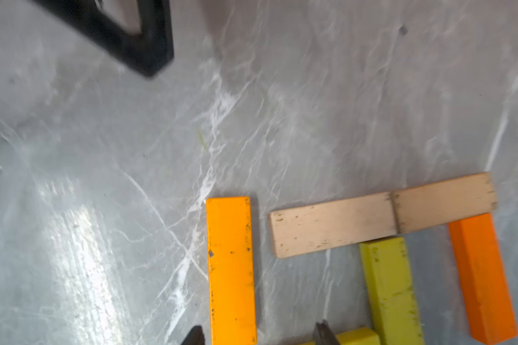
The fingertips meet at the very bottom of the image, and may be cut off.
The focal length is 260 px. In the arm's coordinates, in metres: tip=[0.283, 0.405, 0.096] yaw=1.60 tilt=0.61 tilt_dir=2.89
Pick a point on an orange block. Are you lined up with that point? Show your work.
Orange block: at (232, 272)
Where the gripper would land if lowered straight down: (242, 293)
Offset right in the image ≈ -0.007 m
Offset up in the image ≈ 0.012 m
Image right, in the arm's axes = (cos(yaw), sin(yaw)) = (cos(1.60), sin(1.60)) = (-0.029, 1.000)
Image up, in the arm's axes = (-sin(yaw), cos(yaw)) = (-1.000, -0.029)
Move = offset right × image right + offset up × image up = -0.007 × (-0.029, 1.000) + 0.012 × (-1.000, -0.029) = (-0.012, -0.007) m
Goal = tip + move = (0.283, 0.405) + (-0.012, -0.007) = (0.271, 0.398) m
Length of the move = √((-0.012)² + (-0.007)²) = 0.014 m
Lined up (within 0.02 m)? 0.014 < 0.02, so yes
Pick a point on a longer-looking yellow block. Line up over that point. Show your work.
Longer-looking yellow block: at (393, 306)
Where the gripper would land if lowered straight down: (242, 293)
Offset right in the image ≈ 0.106 m
Offset up in the image ≈ -0.011 m
Image right, in the arm's axes = (cos(yaw), sin(yaw)) = (cos(1.60), sin(1.60)) = (-0.029, 1.000)
Image up, in the arm's axes = (-sin(yaw), cos(yaw)) = (-1.000, -0.029)
Move = offset right × image right + offset up × image up = 0.106 × (-0.029, 1.000) + (-0.011) × (-1.000, -0.029) = (0.008, 0.106) m
Goal = tip + move = (0.283, 0.405) + (0.008, 0.106) = (0.291, 0.511) m
Length of the move = √(0.008² + 0.106²) = 0.106 m
Lined up already (within 0.02 m)? 0.106 ≥ 0.02, so no
